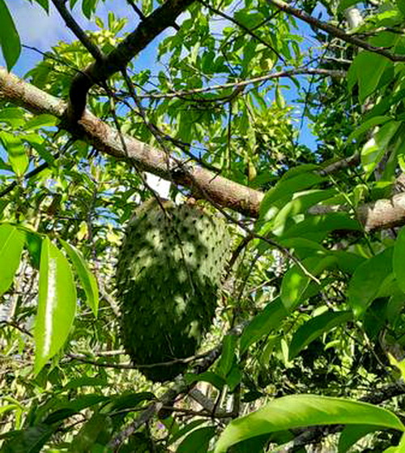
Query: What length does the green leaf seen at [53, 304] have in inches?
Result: roughly 4.6 inches
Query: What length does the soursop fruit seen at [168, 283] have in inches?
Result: roughly 10.3 inches
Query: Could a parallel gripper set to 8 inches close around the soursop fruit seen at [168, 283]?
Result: yes
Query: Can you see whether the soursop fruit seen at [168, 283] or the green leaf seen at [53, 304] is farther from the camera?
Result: the soursop fruit
